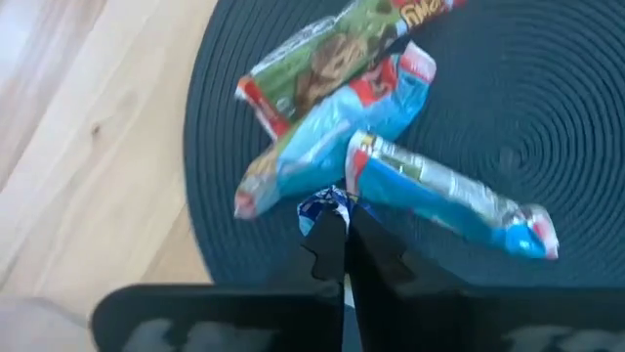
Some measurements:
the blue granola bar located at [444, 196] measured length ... 0.121m
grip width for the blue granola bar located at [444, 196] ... 0.028m
